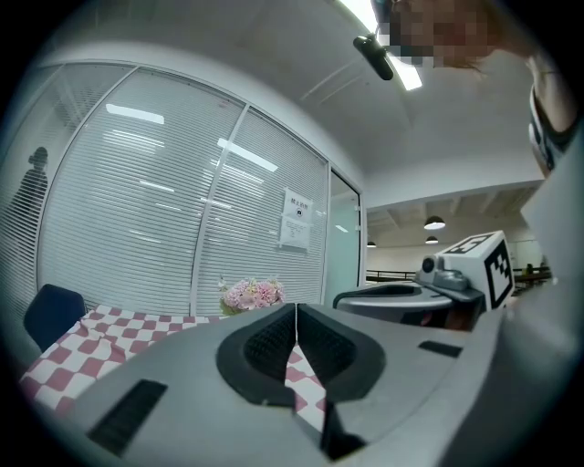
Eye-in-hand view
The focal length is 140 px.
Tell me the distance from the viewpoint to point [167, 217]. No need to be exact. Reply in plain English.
I'd estimate 58 centimetres.

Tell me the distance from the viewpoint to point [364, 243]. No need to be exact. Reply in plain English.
I'd estimate 202 centimetres.

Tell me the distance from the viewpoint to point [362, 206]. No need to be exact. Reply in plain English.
I'd estimate 216 centimetres.

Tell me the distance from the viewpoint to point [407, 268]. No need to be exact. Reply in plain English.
I'd estimate 429 centimetres.

